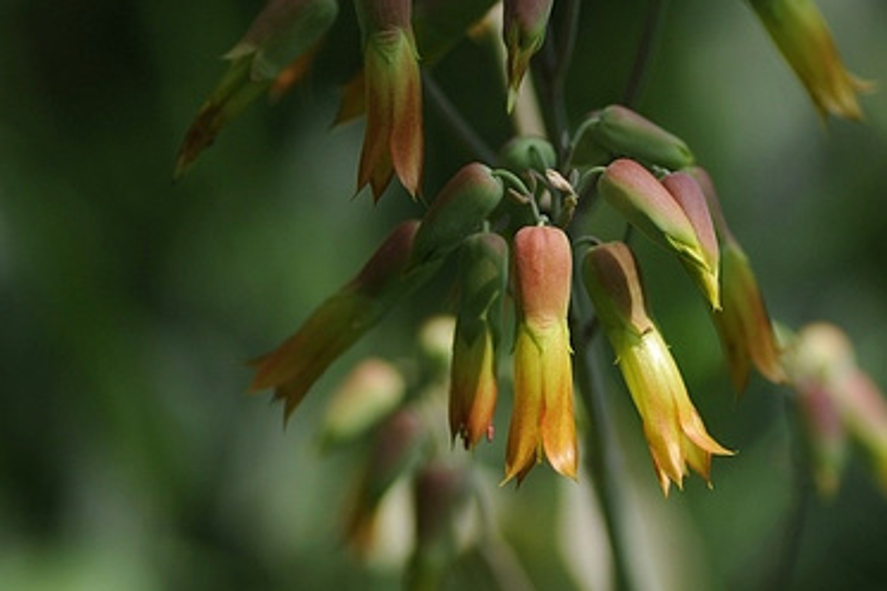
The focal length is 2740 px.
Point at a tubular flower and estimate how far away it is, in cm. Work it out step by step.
Position in the image: (542, 353)
Endpoints: (520, 480), (542, 225)
Apparent size = sqrt((542 - 520)**2 + (480 - 225)**2) = 256 px
Actual size ~ 2.5 cm
Distance = focal length * actual size / apparent size = 2740 * 2.5 / 256 = 26.8 cm
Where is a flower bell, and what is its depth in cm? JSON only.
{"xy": [387, 67], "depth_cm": 27.1}
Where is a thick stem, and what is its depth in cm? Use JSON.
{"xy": [625, 568], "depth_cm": 31.3}
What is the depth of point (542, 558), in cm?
41.8
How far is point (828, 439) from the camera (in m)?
0.331
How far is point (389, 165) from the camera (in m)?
0.272
